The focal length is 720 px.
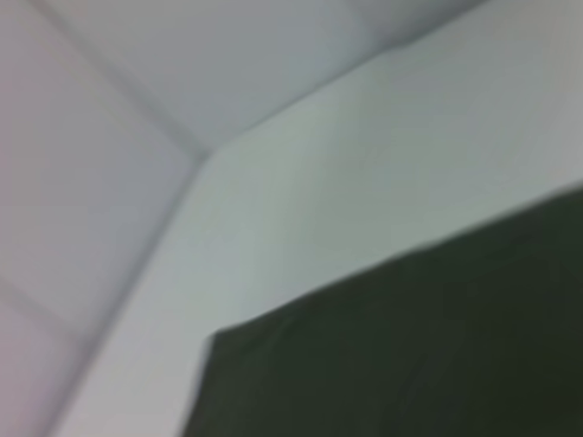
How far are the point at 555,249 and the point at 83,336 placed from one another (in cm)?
70.4

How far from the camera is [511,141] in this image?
0.616m

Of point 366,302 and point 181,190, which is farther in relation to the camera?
point 181,190

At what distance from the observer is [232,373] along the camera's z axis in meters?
0.681

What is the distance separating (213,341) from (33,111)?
477mm

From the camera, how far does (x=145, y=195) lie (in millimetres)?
1122

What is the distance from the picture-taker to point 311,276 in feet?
2.299

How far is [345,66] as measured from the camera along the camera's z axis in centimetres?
102.7

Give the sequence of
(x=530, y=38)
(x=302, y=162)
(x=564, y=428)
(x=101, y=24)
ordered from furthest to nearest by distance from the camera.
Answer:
(x=101, y=24) > (x=302, y=162) > (x=530, y=38) > (x=564, y=428)

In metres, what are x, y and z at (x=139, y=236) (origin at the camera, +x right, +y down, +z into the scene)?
(-0.230, 0.027, 1.098)

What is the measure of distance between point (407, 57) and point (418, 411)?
0.568m

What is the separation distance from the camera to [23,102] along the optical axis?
1.018 meters

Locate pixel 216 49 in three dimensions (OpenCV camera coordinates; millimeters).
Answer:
(-109, -247, 1056)

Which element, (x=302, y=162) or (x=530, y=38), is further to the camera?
(x=302, y=162)

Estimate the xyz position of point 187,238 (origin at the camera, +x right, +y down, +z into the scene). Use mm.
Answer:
(-149, 29, 1037)

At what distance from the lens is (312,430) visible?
0.537m

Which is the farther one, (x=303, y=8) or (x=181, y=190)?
(x=181, y=190)

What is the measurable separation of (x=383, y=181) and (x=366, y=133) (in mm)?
133

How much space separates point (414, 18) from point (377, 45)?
6.7cm

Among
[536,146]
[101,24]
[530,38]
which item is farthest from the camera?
[101,24]

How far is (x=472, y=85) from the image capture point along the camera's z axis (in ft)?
2.433

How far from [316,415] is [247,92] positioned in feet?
2.177

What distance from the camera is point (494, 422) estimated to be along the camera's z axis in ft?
1.370
